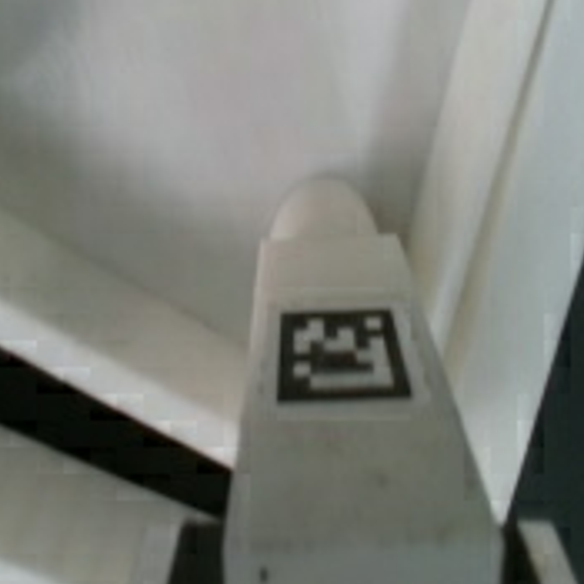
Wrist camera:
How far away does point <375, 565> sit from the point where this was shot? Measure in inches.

It's 2.4 in away.

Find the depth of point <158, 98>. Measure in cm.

13.9 cm from the camera.

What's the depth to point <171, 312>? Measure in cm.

About 14.9 cm.

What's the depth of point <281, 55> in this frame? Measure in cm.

Approximately 13.6 cm.

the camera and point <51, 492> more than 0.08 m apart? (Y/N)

Y

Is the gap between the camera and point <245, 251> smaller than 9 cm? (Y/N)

N

